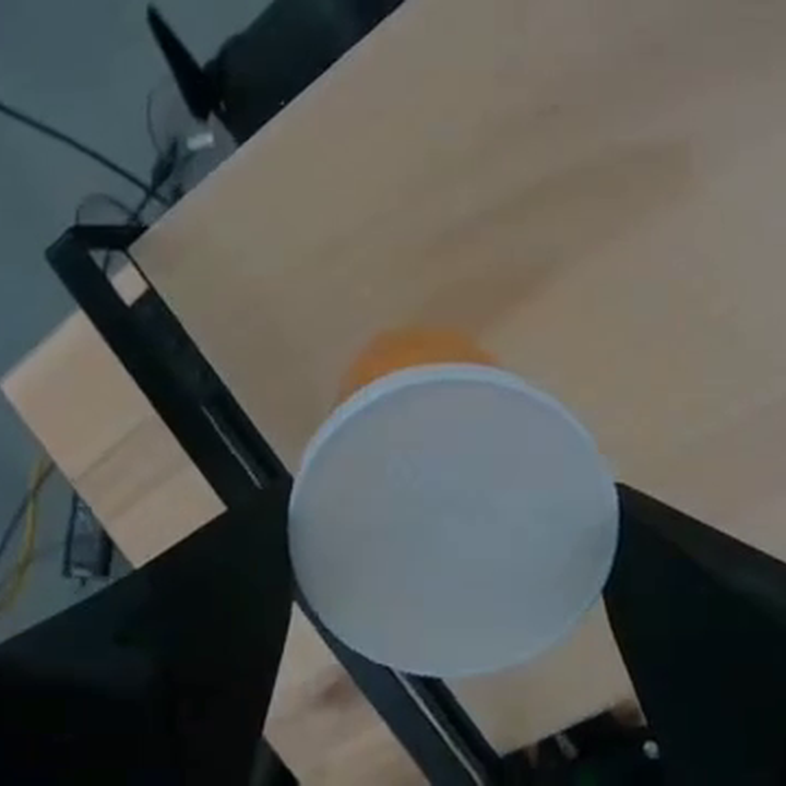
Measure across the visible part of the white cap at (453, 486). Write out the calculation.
Actual size ≈ 4.4 cm
Opposite edges: (453, 365), (453, 675)
Size in pixels = 675 - 365 = 310 px
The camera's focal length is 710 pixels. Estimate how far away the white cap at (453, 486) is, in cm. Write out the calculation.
Distance from the camera = focal length × actual size / size in pixels = 710 × 4.4 / 310 = 10.1 cm
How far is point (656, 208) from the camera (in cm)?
17.6
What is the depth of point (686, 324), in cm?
18.1
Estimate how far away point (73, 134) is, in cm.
126.3
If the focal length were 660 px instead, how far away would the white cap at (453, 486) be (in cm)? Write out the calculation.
Distance from the camera = focal length × actual size / size in pixels = 660 × 4.4 / 310 = 9.4 cm
